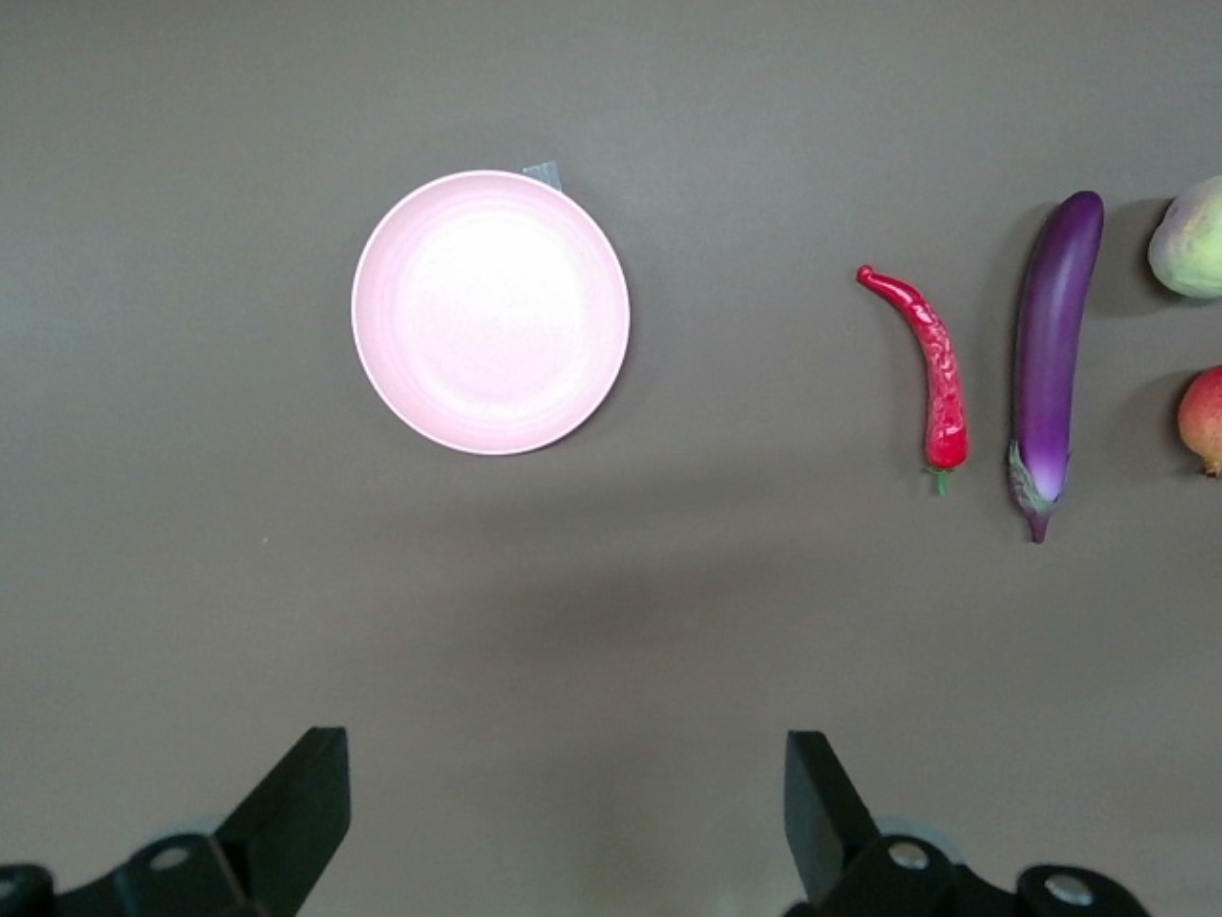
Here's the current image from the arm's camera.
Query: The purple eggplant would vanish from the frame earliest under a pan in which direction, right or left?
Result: Left.
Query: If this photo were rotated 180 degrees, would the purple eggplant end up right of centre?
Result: No.
